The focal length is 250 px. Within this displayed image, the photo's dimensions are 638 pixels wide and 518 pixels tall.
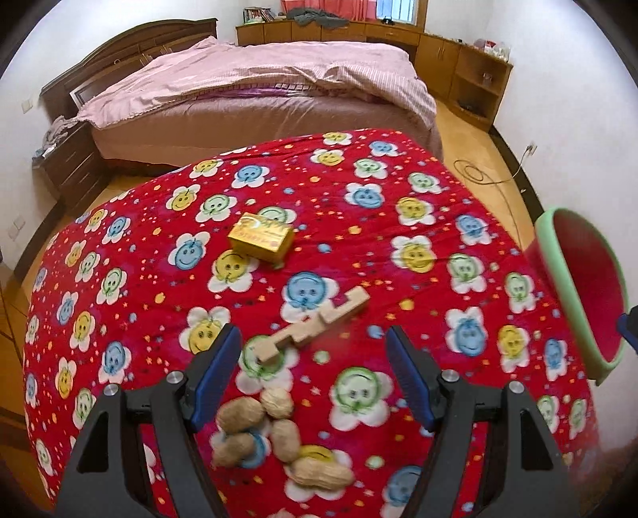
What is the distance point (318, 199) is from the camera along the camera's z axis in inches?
8.31

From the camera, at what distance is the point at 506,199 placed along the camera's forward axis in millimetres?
1106

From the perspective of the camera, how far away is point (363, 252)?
0.18 metres

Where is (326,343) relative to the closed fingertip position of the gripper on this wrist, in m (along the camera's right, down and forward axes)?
(0.006, 0.013, 0.010)

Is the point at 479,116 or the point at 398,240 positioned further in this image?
the point at 479,116

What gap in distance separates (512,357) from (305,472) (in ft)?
0.52

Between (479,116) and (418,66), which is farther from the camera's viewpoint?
(418,66)

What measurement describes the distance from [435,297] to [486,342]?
5.3 centimetres

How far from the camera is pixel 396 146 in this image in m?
0.27

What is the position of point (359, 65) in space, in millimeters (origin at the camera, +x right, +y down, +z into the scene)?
(139, -636, 584)

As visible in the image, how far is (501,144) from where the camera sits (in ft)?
4.67

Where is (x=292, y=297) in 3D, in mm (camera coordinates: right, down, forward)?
(-15, 22, 158)

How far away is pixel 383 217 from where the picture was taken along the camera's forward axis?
0.20 m

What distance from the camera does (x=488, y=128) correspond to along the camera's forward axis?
5.352 feet

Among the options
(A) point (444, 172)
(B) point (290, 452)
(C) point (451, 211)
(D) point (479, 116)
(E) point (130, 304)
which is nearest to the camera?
(B) point (290, 452)

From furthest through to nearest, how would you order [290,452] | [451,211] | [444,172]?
[444,172] > [451,211] > [290,452]

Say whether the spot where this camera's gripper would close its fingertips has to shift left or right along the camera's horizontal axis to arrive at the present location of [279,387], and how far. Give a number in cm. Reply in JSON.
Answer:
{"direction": "left", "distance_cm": 2.0}

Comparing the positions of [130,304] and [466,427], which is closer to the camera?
[466,427]

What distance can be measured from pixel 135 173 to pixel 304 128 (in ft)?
3.75

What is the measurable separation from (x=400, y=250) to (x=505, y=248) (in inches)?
4.35

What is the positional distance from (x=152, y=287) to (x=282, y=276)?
0.11 m

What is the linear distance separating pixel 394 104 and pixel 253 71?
1.734 ft

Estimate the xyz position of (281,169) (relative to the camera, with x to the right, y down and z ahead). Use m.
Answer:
(-0.036, -0.097, 0.238)

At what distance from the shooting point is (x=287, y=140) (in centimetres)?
27.0

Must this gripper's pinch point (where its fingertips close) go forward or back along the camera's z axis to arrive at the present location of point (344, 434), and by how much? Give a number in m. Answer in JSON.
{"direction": "back", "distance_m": 0.021}

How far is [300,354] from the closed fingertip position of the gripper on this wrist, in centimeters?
2.1

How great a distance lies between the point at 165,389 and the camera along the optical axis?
0.206 feet
